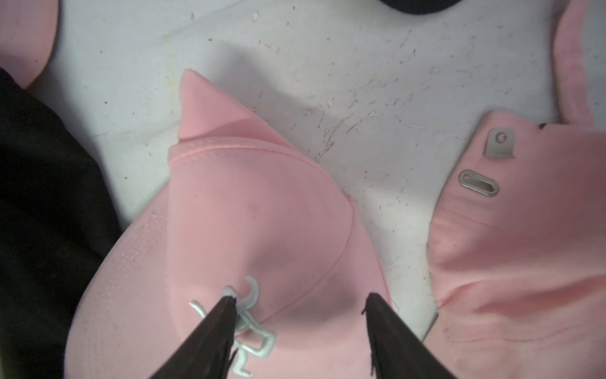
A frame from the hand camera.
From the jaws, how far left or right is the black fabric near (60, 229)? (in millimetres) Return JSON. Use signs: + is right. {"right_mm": -158}
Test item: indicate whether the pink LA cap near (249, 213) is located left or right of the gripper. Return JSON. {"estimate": "left"}
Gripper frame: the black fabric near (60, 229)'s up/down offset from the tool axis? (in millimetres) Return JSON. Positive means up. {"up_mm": 2}
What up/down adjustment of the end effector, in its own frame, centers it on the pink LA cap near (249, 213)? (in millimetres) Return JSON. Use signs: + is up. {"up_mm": 35}
